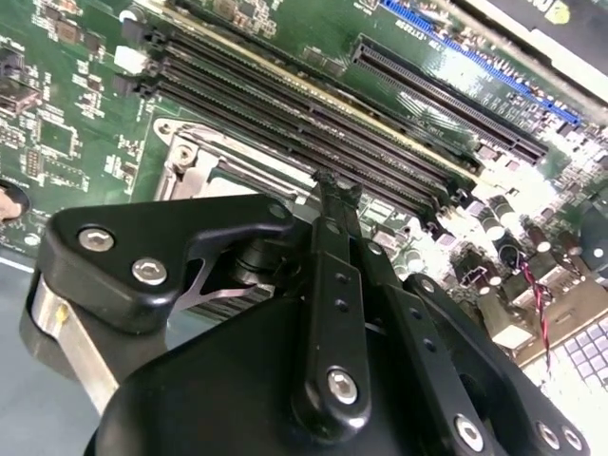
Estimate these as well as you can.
From the look of it, the point at (123, 181) is 7 in from the camera.
From the look of it, the point at (234, 164) is 7 in from the camera.
From the look of it, the point at (575, 182) is 7 in from the camera.
From the look of it, the point at (207, 143) is 7 in from the camera.
From the look of it, the point at (180, 424) is 2 in from the camera.
The direct distance between the point at (207, 143) and the point at (180, 424) works out to 5 in.
From the point at (123, 181) to the point at (370, 442) it is 7 in.
